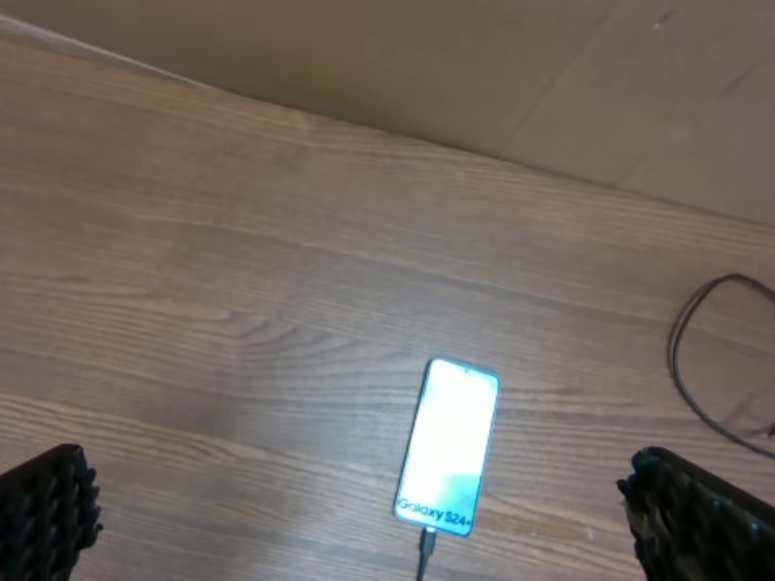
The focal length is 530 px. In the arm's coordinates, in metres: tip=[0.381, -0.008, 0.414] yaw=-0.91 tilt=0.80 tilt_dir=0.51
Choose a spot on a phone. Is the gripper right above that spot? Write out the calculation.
Phone: at (441, 473)
Where the gripper would land: (277, 470)
Error right in the image ≈ 0.155 m
Error up in the image ≈ -0.001 m
Image right, in the arm's axes = (cos(yaw), sin(yaw)) = (cos(-0.91), sin(-0.91)) = (0.614, -0.790)
Image up, in the arm's axes = (-sin(yaw), cos(yaw)) = (0.790, 0.614)
Move = error right × image right + error up × image up = 0.155 × (0.614, -0.790) + (-0.001) × (0.790, 0.614) = (0.094, -0.123) m
Target = tip + move = (0.381, -0.008) + (0.094, -0.123) = (0.475, -0.131) m
Length of the move = √(0.094² + (-0.123)²) = 0.155 m
Lined up (within 0.02 m)? 0.155 ≥ 0.02, so no
